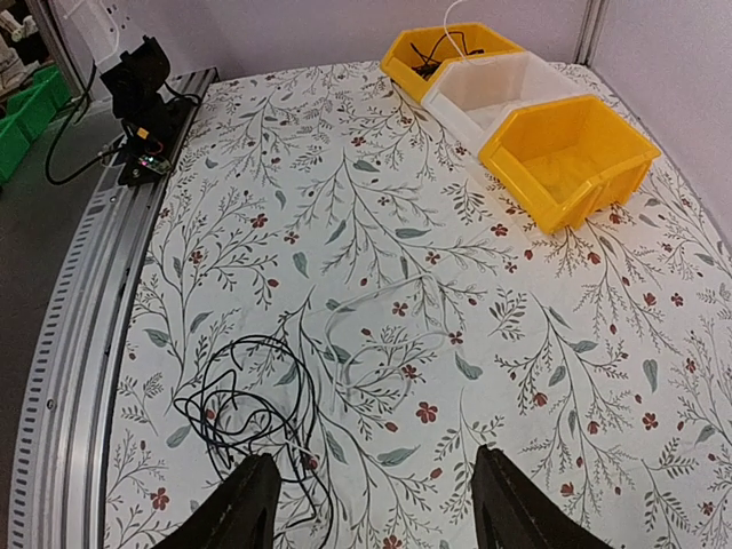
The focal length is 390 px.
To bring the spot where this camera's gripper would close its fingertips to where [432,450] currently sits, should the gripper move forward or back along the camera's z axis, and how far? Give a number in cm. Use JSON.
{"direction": "forward", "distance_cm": 17.3}

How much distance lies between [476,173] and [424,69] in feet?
0.734

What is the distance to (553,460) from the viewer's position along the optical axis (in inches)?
9.94

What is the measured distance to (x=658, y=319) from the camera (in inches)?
12.16

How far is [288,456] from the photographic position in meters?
0.265

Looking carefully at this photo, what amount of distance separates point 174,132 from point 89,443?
0.428m

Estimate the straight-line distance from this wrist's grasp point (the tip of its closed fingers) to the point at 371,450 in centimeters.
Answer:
19.3

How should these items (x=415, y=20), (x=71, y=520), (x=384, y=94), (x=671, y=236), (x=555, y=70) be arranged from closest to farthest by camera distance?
(x=71, y=520)
(x=671, y=236)
(x=555, y=70)
(x=384, y=94)
(x=415, y=20)

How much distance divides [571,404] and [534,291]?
0.109 m

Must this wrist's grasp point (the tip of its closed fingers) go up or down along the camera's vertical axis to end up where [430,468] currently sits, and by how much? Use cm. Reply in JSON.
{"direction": "down", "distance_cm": 9.2}

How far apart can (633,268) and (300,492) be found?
0.378 meters

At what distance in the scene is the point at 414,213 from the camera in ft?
1.294

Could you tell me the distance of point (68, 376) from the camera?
30.2 cm

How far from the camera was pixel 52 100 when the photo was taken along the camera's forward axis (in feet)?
1.989

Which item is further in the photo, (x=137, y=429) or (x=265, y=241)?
(x=265, y=241)

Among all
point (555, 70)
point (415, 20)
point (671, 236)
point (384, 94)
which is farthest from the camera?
point (415, 20)

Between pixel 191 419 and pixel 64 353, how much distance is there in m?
0.178

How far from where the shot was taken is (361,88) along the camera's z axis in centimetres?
54.2

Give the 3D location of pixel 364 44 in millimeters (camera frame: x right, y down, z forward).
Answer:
(-6, -415, 629)

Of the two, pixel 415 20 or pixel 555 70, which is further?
pixel 415 20

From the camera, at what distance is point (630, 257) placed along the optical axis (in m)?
0.350

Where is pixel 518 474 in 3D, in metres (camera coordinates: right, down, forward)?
(0.034, 0.046, 0.076)

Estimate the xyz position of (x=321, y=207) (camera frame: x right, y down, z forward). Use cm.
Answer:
(-4.8, -6.8, 40.6)

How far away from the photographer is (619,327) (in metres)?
0.309

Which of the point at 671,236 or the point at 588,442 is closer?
the point at 588,442

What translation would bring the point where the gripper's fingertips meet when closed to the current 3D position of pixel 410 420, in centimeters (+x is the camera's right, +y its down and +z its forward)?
(3.1, 6.0, 18.7)

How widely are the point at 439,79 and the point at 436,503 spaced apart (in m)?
0.450
